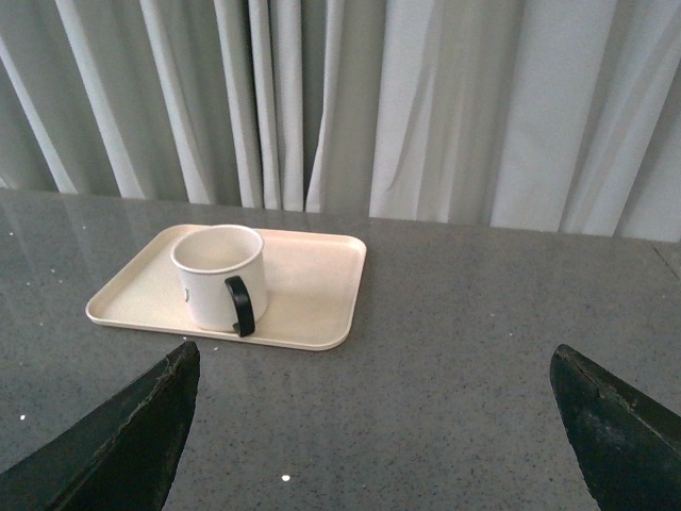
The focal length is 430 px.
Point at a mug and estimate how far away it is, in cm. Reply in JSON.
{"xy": [218, 258], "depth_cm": 49.7}
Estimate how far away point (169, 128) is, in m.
0.68
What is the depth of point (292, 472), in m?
0.33
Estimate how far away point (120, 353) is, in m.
0.44
